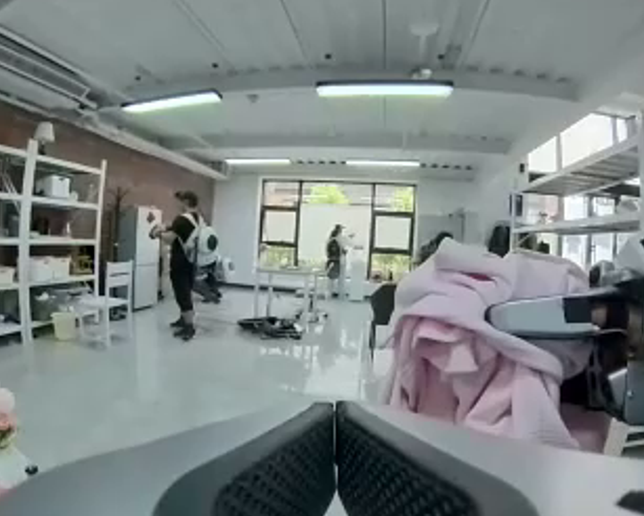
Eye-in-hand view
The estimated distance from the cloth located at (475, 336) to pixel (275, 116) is 5.1 m.
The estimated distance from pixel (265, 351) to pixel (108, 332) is 1.9 m.
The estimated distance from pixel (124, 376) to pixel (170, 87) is 3.5 m.
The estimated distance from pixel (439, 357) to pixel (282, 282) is 6.8 m.
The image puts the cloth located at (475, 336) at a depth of 0.2 m.
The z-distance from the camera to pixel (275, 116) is 4.7 m.
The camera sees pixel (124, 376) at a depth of 2.7 m.
